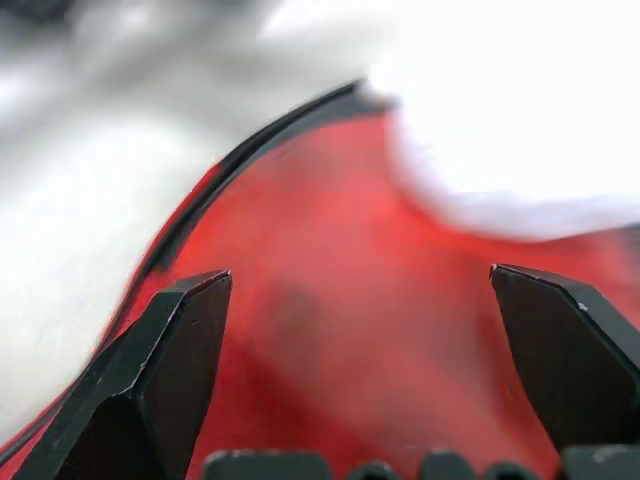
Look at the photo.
Input: Give the 3D distance separating the surface at (607, 366) and the surface at (552, 372).
Options: 25 mm | 14 mm
Output: 14 mm
Input: How far is the surface at (498, 213) beyond the surface at (142, 315) as seen from the camera?
Options: 50 mm | 286 mm | 160 mm | 89 mm
Output: 50 mm
Input: Is the surface at (176, 247) or is the surface at (152, 442) the farther one from the camera?
Options: the surface at (152, 442) | the surface at (176, 247)
Output: the surface at (176, 247)
Input: At what distance from the camera does the surface at (607, 366) appear?
Options: 63 mm | 159 mm | 100 mm
Output: 63 mm
Input: Tell me which of the surface at (552, 372) and the surface at (164, 244) sits nearer to the lens.
Options: the surface at (552, 372) | the surface at (164, 244)
Output: the surface at (552, 372)
Input: Q: distance between the surface at (498, 213) and the surface at (152, 442)?
Options: 62 mm | 189 mm | 108 mm | 332 mm
Output: 108 mm
